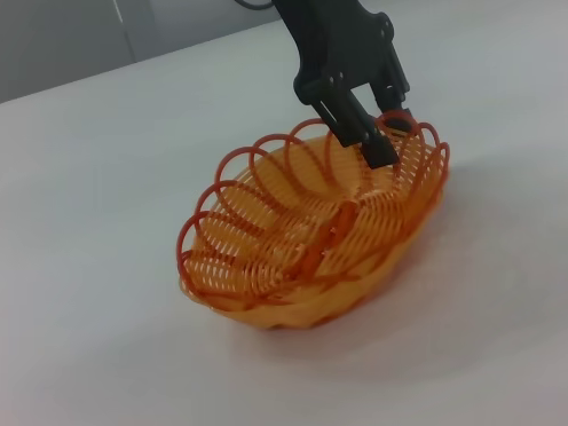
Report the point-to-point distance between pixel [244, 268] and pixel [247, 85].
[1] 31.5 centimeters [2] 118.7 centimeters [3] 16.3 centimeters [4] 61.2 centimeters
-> 1
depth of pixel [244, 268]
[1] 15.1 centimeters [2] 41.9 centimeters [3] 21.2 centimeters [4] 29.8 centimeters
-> 2
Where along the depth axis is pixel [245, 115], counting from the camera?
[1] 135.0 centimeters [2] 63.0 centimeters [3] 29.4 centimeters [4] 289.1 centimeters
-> 2
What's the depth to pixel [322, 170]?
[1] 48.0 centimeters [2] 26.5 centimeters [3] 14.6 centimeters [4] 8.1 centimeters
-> 1
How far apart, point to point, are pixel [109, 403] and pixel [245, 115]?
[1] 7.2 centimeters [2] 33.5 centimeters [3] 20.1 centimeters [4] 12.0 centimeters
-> 2
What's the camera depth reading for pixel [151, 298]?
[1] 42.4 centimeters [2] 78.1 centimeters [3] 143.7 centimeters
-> 1
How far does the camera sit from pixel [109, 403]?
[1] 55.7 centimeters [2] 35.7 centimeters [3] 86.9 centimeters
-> 2
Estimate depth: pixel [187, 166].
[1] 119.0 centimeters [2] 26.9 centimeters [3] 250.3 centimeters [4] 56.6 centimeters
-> 4
